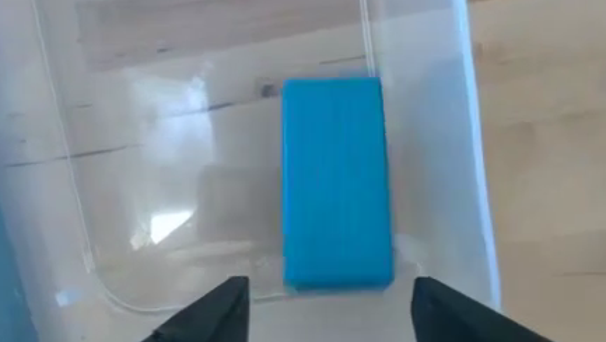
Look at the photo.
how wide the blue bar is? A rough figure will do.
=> The blue bar has a width of 0.03 m.
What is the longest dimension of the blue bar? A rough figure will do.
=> At its longest, the blue bar measures roughly 0.06 m.
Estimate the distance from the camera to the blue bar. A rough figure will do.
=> The z-distance from the camera to the blue bar is 0.13 m.
